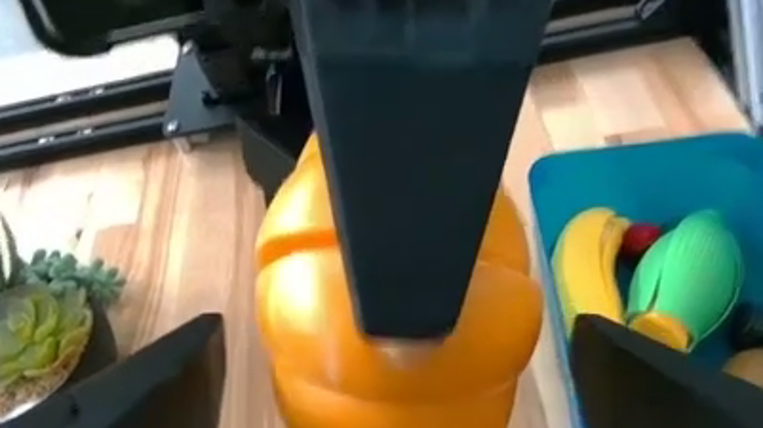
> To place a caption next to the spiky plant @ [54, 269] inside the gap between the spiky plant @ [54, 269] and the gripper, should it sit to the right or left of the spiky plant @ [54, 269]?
Right.
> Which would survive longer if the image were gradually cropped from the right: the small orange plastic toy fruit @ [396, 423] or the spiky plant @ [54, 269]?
The spiky plant.
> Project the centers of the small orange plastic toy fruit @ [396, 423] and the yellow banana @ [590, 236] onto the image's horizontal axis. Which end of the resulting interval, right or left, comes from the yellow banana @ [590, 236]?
Right.
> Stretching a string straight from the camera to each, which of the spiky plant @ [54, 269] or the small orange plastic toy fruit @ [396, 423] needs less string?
The small orange plastic toy fruit.
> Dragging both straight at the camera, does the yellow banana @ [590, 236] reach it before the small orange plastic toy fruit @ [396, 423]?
No.
